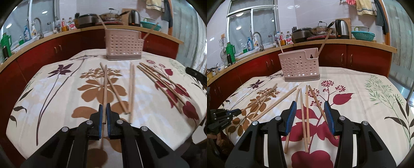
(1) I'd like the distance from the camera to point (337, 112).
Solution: ~9.1 cm
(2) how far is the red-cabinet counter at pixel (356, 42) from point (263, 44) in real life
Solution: ~155.5 cm
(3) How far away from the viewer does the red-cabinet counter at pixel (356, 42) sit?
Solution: ~46.3 cm
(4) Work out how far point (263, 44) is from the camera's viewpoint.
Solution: ~124.4 cm
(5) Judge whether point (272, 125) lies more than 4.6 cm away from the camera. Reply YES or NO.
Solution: YES
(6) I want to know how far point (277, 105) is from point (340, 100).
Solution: ~21.3 cm
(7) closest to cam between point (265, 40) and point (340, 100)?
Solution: Point (340, 100)
